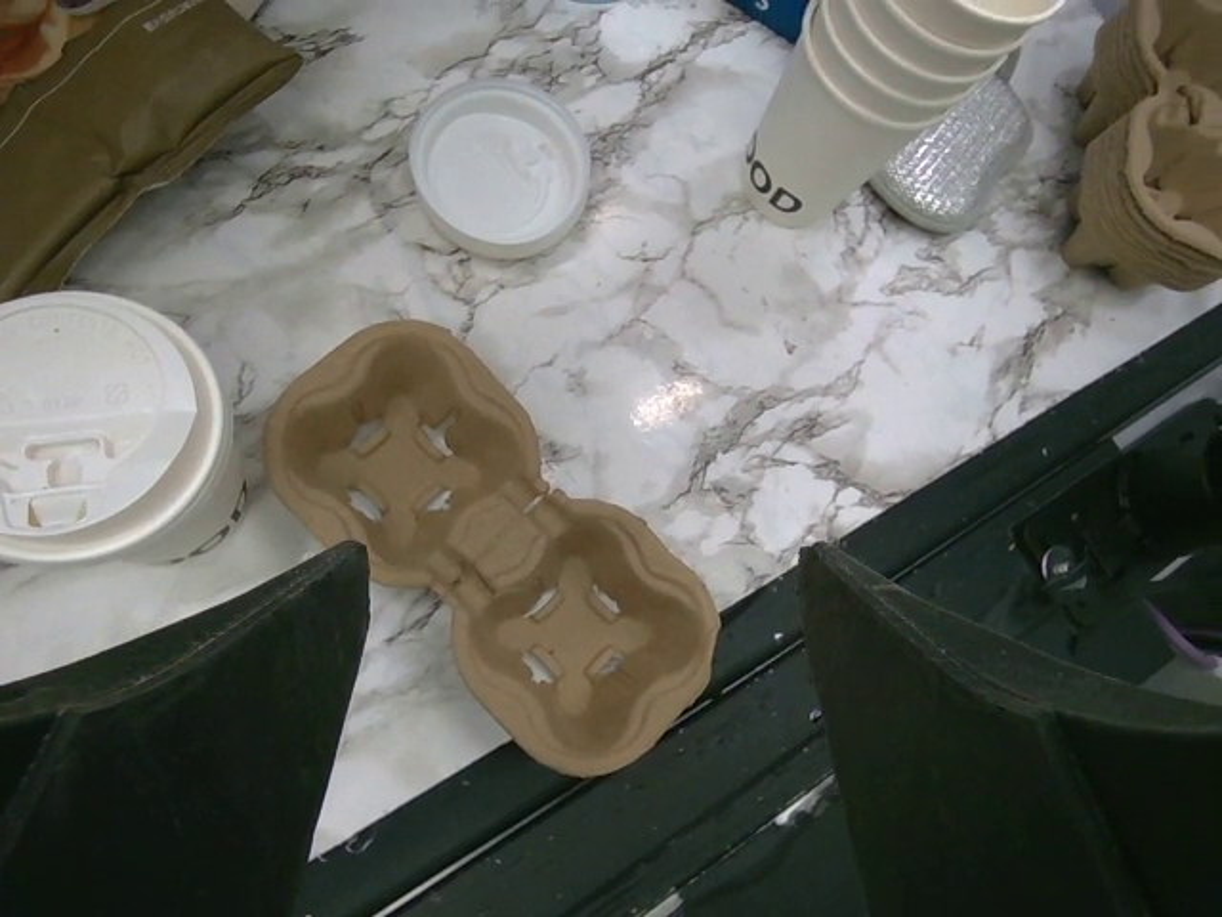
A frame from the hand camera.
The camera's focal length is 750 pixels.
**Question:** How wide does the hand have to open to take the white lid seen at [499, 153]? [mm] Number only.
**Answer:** 91

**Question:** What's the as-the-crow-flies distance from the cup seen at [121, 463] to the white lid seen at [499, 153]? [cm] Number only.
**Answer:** 25.2

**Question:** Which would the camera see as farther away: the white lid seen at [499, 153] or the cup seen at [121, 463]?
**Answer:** white lid

